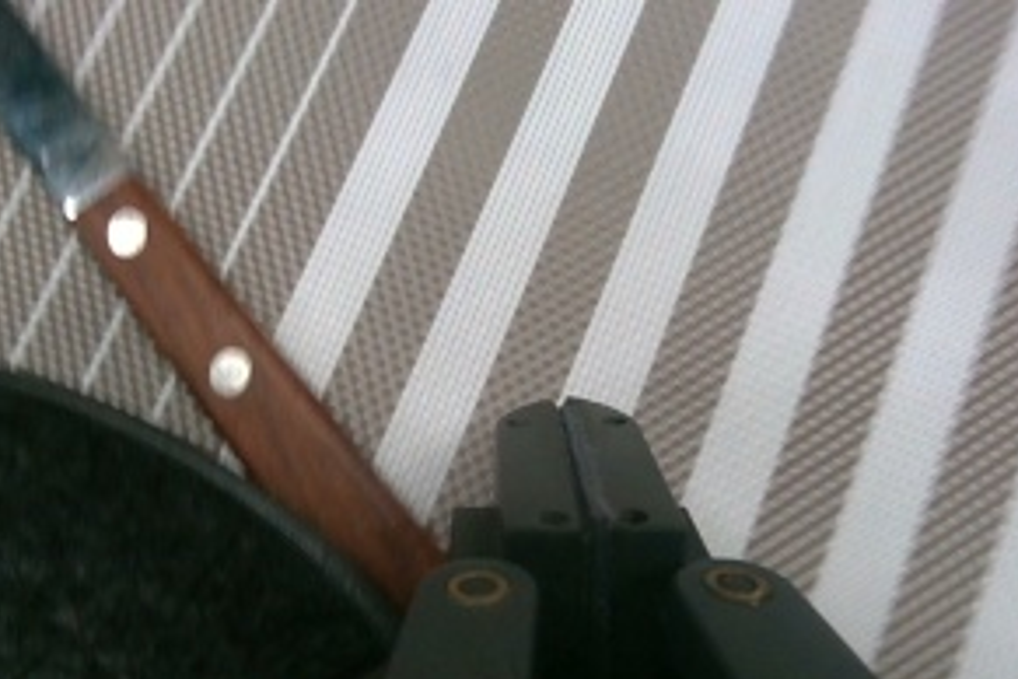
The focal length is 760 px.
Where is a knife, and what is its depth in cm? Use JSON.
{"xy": [295, 453], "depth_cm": 10.8}
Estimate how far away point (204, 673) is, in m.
0.096
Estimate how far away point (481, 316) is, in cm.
11.9
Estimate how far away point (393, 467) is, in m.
0.116
